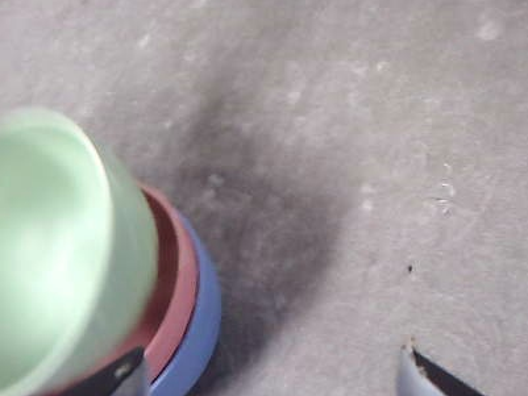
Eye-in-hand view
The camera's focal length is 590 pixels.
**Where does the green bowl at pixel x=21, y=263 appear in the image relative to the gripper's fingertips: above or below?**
Above.

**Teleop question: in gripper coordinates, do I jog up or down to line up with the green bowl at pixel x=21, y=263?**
Down.

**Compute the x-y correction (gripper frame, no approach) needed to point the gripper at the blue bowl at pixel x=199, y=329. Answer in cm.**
Left 3.9 cm; down 8.4 cm.

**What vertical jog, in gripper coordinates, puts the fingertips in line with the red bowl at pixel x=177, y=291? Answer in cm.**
Down 5.3 cm.

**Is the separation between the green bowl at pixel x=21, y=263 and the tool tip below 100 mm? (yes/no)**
No.

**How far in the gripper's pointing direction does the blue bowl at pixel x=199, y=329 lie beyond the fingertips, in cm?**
Approx. 16.6 cm.

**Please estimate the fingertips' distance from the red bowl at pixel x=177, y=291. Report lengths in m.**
Approx. 0.164 m.

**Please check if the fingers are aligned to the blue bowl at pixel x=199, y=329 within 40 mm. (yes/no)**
No.

